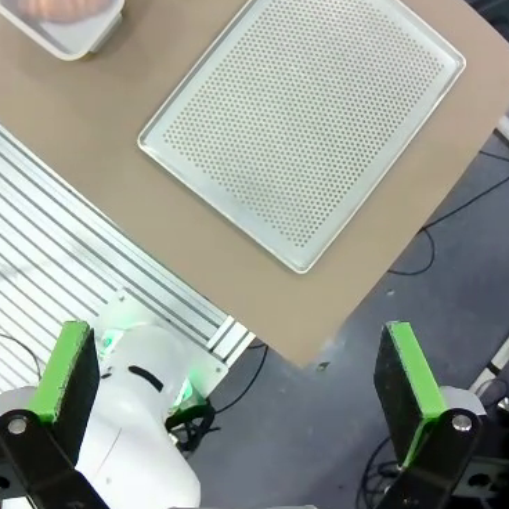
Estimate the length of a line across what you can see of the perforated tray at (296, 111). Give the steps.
Actual span ≈ 30.6 cm
Opposite edges: (220, 35), (388, 169)
Span in the image = √((388 - 220)² + (169 - 35)²) = 215 px
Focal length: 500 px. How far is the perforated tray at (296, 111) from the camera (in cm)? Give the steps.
Distance from the camera = focal length · actual span / span in the image = 500 · 30.6 / 215 = 71.2 cm
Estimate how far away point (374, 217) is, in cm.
70.2
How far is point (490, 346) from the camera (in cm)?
160.9
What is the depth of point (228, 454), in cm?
165.8
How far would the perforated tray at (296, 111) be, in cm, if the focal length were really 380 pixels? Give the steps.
Distance from the camera = focal length · actual span / span in the image = 380 · 30.6 / 215 = 54.1 cm
